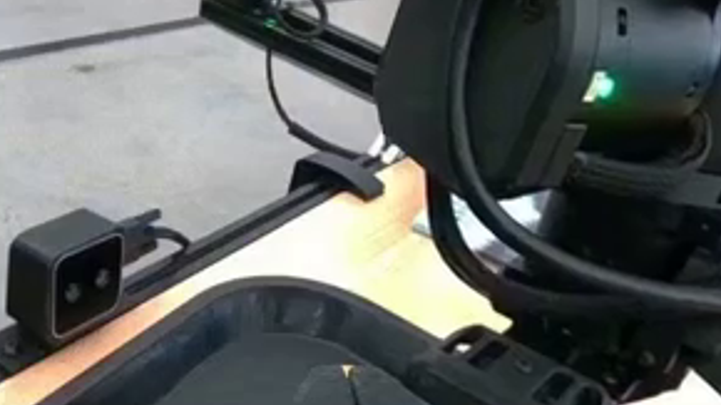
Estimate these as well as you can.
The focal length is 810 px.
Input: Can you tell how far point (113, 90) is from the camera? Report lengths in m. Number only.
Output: 2.50
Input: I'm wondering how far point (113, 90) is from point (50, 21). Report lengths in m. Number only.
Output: 0.58
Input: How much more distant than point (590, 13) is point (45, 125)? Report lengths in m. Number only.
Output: 2.02
